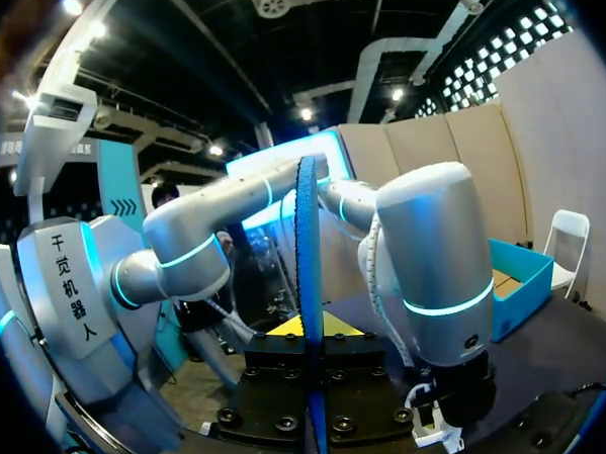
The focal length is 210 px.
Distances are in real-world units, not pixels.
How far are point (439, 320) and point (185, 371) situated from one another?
2626 millimetres

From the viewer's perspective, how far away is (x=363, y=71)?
11.445ft

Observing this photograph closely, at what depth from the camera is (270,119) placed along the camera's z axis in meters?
5.16

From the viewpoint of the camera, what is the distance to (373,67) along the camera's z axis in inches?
131.69

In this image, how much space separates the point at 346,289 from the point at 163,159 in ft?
17.43

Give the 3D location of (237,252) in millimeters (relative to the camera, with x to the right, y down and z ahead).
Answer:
(-756, 285, 2354)

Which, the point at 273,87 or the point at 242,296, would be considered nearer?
the point at 242,296

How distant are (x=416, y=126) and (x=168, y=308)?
140.95 inches

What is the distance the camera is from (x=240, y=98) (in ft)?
12.74

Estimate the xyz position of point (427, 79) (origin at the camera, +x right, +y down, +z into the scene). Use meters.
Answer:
(3.243, -4.041, 3.968)

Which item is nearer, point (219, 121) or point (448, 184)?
point (448, 184)

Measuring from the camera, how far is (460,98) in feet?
10.53

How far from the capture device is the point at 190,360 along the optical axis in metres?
1.94

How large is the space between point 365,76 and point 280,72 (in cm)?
182.5

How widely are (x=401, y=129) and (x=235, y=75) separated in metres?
3.23

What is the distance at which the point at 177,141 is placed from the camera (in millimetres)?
4227

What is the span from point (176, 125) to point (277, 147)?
11.829 ft

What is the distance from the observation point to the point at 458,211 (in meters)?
0.12

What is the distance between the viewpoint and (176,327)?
204.2 cm

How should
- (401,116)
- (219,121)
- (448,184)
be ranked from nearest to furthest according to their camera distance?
1. (448,184)
2. (219,121)
3. (401,116)

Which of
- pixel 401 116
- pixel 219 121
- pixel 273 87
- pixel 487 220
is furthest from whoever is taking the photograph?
pixel 401 116

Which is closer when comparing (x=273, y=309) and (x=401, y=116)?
(x=273, y=309)

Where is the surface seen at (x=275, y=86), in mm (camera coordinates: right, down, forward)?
(-649, -3120, 3965)
